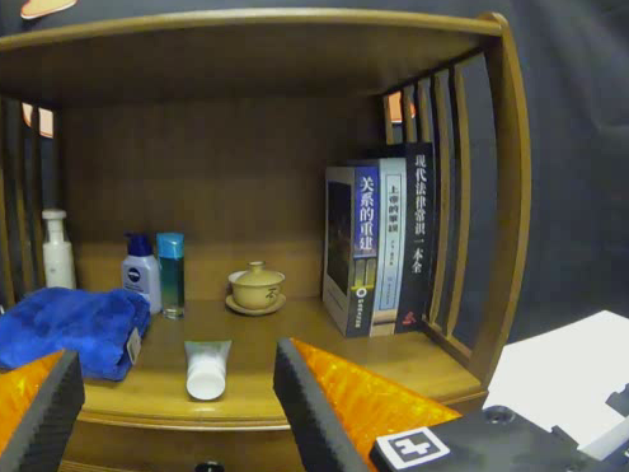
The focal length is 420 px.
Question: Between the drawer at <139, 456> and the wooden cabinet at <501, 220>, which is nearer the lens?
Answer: drawer

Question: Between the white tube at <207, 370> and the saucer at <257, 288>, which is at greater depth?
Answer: saucer

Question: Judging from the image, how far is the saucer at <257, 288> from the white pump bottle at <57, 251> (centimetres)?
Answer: 31.2

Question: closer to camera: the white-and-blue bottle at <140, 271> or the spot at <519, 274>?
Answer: spot at <519, 274>

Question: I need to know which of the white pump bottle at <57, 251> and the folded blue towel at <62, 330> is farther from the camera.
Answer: white pump bottle

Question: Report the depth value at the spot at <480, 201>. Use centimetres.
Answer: 115.9

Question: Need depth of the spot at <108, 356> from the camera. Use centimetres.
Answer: 37.5

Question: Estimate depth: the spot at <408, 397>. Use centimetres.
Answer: 11.6

